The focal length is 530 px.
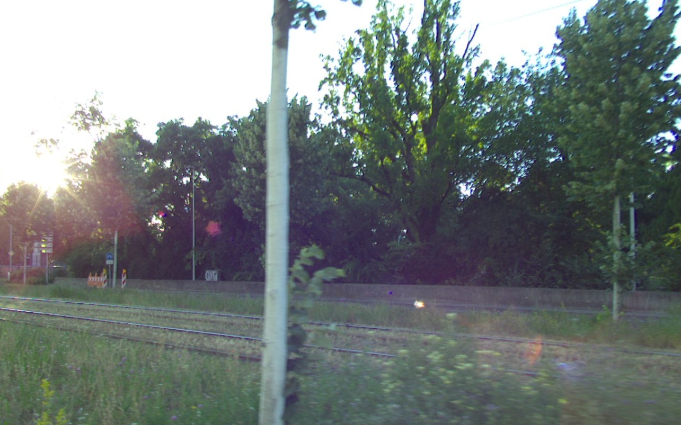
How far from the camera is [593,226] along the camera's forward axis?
936 inches

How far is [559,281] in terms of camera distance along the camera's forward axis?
2413cm

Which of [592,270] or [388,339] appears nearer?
[388,339]

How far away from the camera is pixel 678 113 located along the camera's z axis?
37.7 feet

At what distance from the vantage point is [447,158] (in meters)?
26.7

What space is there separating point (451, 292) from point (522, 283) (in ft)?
9.96

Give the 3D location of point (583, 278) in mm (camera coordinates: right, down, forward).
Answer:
(10002, 2692, 23290)

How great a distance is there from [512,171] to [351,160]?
869cm

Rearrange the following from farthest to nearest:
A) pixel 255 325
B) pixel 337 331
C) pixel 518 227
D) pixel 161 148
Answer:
pixel 161 148 → pixel 518 227 → pixel 255 325 → pixel 337 331

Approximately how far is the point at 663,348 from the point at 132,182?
2100cm

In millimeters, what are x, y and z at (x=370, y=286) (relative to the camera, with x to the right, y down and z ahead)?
(1535, 3803, 28013)

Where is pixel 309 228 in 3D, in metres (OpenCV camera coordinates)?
(-2.02, 1.00, 33.58)

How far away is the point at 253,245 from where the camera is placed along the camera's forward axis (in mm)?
34528

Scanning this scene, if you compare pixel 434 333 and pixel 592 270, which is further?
pixel 592 270

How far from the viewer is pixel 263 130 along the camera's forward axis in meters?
3.24

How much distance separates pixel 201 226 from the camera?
129ft

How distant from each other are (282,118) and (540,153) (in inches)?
872

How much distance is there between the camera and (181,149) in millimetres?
39805

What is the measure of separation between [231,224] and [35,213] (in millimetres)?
12005

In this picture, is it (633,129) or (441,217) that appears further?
(441,217)

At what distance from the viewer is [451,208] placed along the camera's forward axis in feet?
98.3

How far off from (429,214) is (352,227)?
13.9ft

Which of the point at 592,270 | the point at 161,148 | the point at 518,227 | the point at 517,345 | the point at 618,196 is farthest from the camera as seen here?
the point at 161,148
